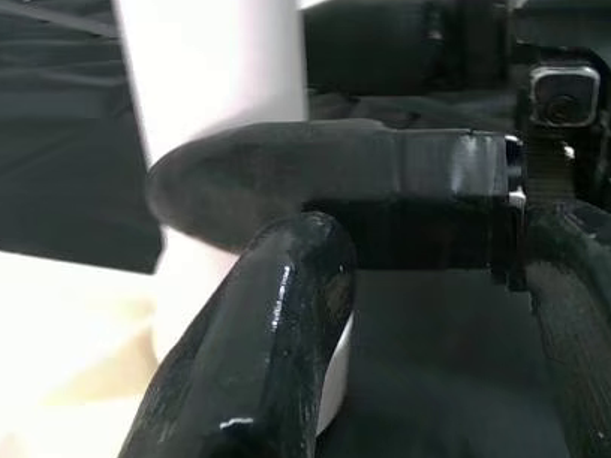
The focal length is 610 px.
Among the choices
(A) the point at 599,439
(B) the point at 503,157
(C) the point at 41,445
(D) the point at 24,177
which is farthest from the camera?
(D) the point at 24,177

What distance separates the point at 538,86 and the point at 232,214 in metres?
0.059

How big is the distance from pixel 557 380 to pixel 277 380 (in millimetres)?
38

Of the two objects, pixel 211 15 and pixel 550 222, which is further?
pixel 211 15

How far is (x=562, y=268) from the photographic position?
0.250 ft

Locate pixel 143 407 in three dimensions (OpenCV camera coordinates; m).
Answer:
(-0.017, 0.018, 0.067)

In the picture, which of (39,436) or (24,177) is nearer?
(39,436)

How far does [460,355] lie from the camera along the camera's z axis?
20.1cm

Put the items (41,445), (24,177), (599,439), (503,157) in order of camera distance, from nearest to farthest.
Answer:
(599,439) → (503,157) → (41,445) → (24,177)

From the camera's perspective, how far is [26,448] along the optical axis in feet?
0.542

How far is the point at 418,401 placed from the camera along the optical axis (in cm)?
19.0

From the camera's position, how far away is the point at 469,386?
0.191 metres

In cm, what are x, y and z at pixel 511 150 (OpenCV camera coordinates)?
(3.4, -1.3, 9.9)

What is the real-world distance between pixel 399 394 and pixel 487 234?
0.108 metres

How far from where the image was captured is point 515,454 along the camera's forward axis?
17.2 cm

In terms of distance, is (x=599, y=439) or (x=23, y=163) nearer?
(x=599, y=439)

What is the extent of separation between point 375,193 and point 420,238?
1.1 centimetres

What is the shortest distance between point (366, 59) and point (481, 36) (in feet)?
0.098

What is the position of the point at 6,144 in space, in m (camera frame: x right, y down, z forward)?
(-0.144, -0.042, 0.314)

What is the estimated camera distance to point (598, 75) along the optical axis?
0.102m

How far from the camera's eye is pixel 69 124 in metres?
0.331

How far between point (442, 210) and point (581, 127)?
0.034 metres

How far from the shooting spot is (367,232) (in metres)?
0.102
